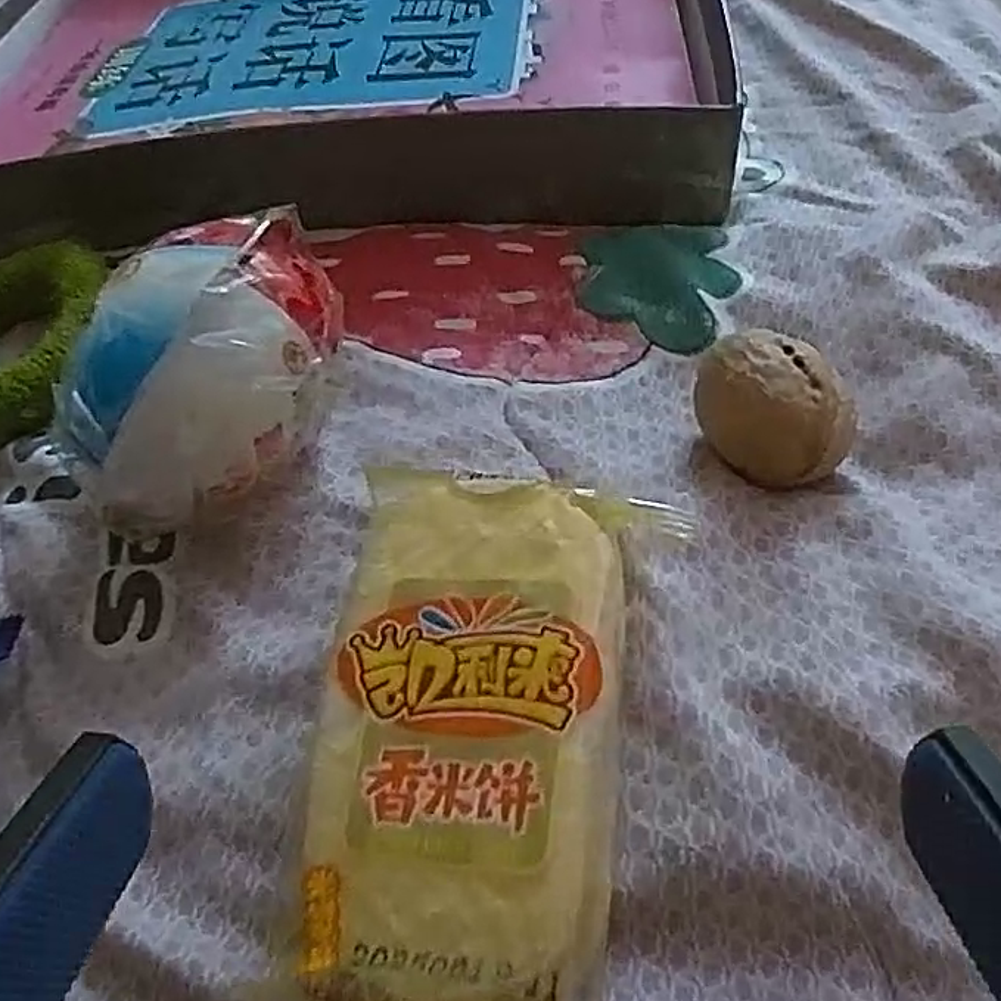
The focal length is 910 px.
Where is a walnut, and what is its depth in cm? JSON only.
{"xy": [776, 413], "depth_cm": 16.5}
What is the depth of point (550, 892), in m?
0.101
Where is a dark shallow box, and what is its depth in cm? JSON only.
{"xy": [305, 182], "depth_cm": 23.4}
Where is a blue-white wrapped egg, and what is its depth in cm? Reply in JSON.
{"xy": [196, 381], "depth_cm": 14.4}
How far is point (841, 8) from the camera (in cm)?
30.4
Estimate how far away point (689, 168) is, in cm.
22.6
